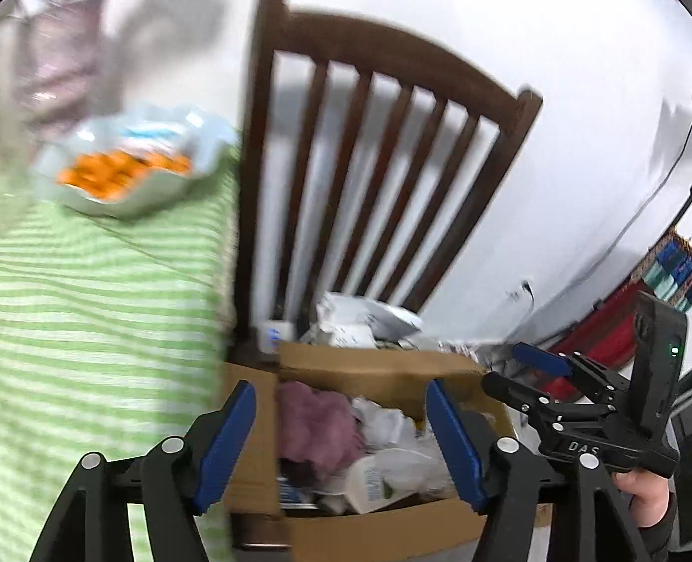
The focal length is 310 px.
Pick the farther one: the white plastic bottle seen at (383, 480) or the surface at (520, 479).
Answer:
white plastic bottle seen at (383, 480)
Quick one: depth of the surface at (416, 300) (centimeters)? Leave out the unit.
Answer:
58.4
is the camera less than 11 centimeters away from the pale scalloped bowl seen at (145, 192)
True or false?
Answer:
False.
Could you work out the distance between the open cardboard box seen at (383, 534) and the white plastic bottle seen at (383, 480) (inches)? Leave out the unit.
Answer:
4.5
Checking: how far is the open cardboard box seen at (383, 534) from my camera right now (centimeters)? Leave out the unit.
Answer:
18.8
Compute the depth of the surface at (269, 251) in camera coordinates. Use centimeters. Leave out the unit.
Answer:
47.3
